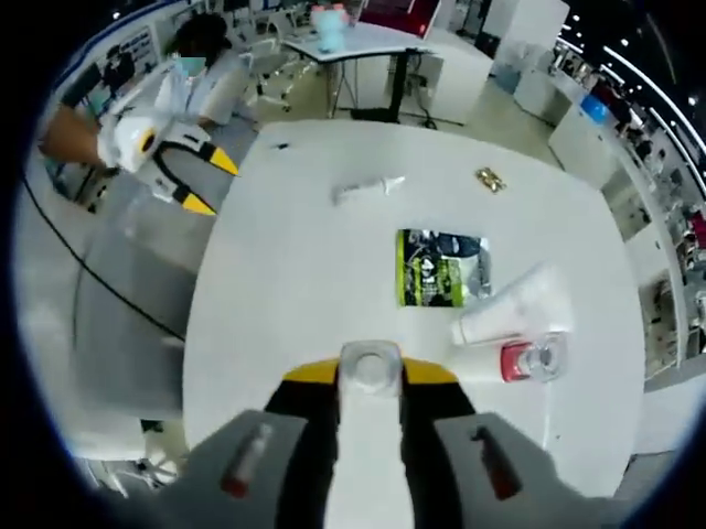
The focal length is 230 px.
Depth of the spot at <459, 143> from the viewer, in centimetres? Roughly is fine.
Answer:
47 cm
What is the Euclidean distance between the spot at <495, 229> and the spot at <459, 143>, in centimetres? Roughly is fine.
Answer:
24 cm
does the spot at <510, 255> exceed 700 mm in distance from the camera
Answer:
No
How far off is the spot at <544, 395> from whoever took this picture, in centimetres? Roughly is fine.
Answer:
25 cm
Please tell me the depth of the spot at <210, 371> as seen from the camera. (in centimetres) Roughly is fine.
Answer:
23 cm
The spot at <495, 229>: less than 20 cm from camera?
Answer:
No
